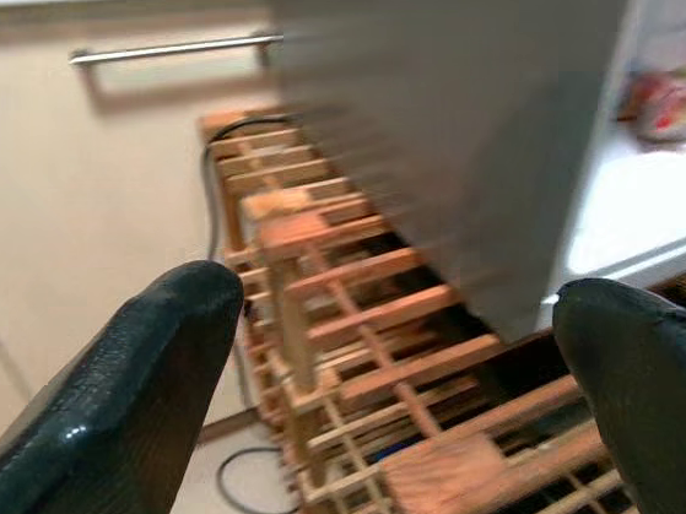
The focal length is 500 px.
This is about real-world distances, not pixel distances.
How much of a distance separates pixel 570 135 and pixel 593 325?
14.3 centimetres

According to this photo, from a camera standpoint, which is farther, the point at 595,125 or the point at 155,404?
the point at 595,125

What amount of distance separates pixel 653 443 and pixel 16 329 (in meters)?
0.73

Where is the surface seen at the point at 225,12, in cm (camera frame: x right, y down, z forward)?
(-12.2, -25.4, 51.3)

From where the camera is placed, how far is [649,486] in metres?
0.08

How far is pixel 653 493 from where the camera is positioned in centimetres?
7.6

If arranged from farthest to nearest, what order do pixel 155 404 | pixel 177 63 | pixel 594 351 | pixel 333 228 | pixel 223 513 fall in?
pixel 223 513
pixel 177 63
pixel 333 228
pixel 594 351
pixel 155 404

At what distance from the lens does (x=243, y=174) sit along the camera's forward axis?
50.0 cm

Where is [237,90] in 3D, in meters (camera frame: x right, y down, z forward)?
(-0.120, -0.190, 0.565)

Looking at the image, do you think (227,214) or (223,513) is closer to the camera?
(227,214)

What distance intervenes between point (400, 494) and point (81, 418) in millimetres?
196

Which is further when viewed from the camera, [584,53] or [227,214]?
[227,214]

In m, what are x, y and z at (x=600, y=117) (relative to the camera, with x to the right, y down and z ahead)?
(0.101, -0.055, 0.190)

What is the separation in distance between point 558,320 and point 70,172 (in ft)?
1.87

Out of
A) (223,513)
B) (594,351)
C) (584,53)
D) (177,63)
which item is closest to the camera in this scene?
(594,351)

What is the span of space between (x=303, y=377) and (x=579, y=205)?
0.29 m

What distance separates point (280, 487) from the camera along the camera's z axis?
2.808ft

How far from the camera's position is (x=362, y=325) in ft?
1.05

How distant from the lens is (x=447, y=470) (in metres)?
0.23

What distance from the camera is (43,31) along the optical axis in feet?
1.53

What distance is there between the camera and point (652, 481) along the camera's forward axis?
7.5 cm

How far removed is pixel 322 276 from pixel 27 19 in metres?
0.37

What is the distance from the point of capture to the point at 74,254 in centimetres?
60.5
